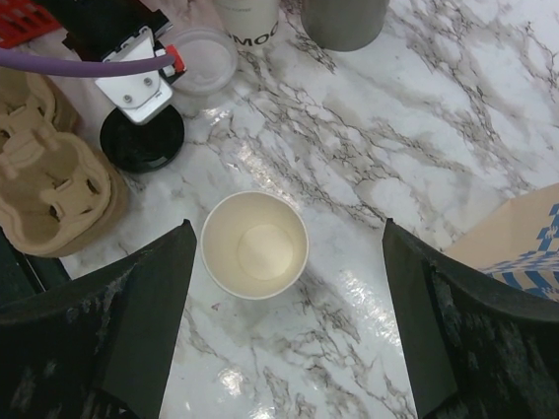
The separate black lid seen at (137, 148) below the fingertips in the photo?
No.
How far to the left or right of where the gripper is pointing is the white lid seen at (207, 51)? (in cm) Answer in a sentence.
Compared with the fingertips, the white lid seen at (207, 51) sits off to the side by 11.0 cm to the left.
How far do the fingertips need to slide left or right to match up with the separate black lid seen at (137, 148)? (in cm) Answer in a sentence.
In the left-right direction, the separate black lid seen at (137, 148) is displaced from the claw by 18.0 cm to the left.
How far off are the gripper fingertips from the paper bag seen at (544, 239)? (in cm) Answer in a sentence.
The gap between the jaw tips and the paper bag seen at (544, 239) is about 24.5 cm.
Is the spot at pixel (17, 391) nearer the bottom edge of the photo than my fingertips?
Yes.
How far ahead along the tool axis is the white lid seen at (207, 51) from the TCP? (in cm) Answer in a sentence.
Along the gripper's pointing direction, the white lid seen at (207, 51) lies ahead of the fingertips by 35.5 cm.
